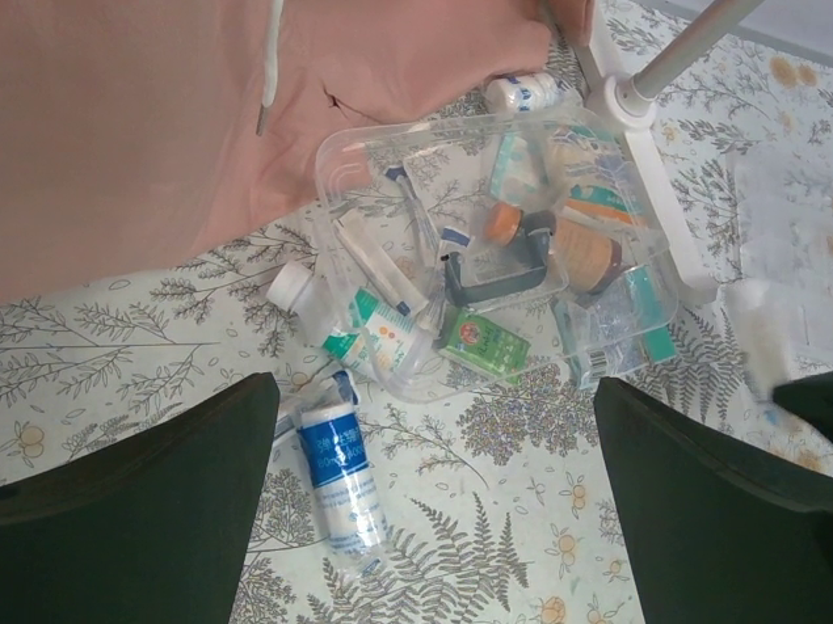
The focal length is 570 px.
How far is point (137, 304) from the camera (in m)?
0.330
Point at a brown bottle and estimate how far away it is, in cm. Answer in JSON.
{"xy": [588, 253], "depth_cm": 40.7}
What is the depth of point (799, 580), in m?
0.065
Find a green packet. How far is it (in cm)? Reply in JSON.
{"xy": [479, 342], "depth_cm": 38.3}
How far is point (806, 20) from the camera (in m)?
0.633
